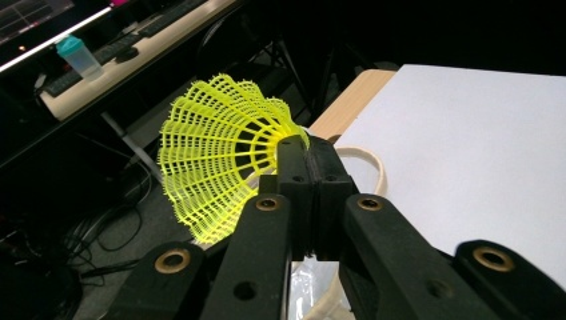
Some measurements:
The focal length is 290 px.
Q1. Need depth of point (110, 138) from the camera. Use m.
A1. 1.616 m

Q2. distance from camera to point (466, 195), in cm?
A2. 38.9 cm

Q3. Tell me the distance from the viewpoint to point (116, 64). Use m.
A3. 1.081 m

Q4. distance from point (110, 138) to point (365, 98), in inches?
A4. 59.6 in

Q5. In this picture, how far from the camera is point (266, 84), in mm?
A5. 1265 mm

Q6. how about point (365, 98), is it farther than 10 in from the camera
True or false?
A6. true

